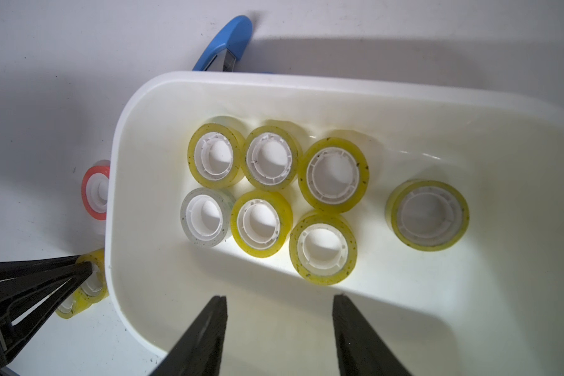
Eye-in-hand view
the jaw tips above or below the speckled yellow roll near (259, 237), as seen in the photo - below
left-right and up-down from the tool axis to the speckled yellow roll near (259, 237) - left: 1.6 centimetres, down: 2.6 centimetres
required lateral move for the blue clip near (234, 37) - left
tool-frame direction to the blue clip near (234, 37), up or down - up
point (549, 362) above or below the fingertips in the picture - below
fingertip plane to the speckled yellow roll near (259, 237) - 7.7 centimetres
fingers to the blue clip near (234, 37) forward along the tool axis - 12.9 centimetres
